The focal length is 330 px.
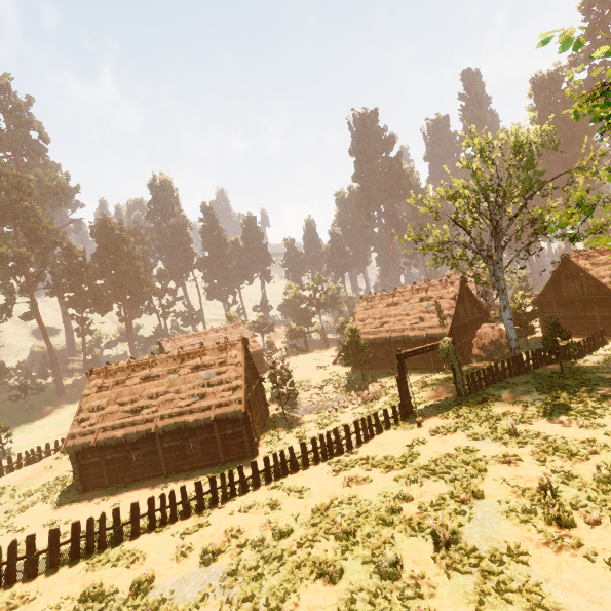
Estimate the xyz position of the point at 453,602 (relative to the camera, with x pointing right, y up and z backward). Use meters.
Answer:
(3.20, -6.42, -6.94)

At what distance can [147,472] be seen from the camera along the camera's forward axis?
879 inches

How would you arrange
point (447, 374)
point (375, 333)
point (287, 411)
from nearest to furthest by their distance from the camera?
point (447, 374)
point (287, 411)
point (375, 333)

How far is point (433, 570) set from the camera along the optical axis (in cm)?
788

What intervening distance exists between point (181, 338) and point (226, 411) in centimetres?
2535

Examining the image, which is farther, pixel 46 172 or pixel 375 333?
pixel 46 172

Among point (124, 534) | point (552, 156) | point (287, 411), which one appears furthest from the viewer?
point (552, 156)

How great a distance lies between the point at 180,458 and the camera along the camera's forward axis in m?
22.3

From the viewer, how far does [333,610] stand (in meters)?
7.53

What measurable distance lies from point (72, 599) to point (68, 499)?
1530 centimetres

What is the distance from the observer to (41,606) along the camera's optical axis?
31.6 ft

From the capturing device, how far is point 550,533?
811 centimetres

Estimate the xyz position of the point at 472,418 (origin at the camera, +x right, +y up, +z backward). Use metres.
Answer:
(8.30, -5.62, -16.11)

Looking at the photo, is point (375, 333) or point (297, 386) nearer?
point (375, 333)

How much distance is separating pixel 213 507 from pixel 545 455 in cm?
1322

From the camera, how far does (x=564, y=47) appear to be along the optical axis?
2789 mm

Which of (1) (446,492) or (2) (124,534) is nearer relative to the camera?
(1) (446,492)

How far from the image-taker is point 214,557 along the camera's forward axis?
1046 centimetres

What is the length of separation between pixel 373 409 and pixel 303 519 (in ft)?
49.2

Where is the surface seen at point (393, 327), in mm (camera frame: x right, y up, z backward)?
(8975, -2224, -33264)

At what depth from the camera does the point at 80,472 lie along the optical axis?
72.8ft

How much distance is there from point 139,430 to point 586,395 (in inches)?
1026

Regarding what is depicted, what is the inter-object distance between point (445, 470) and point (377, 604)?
597 centimetres
